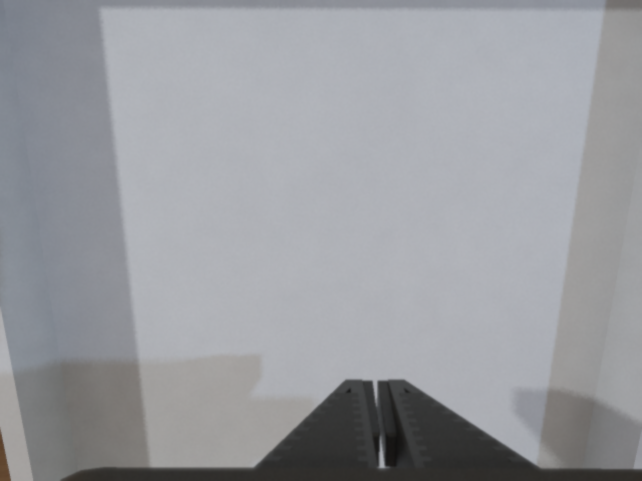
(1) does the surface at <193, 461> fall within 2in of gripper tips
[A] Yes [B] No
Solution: [B] No
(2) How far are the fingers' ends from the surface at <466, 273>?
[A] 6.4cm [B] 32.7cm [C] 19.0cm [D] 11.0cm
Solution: [A] 6.4cm
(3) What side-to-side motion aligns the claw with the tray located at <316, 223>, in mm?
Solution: Left: 15mm.
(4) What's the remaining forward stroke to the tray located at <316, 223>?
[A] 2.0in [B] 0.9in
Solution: [A] 2.0in
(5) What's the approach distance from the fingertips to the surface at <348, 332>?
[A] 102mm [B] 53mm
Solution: [B] 53mm
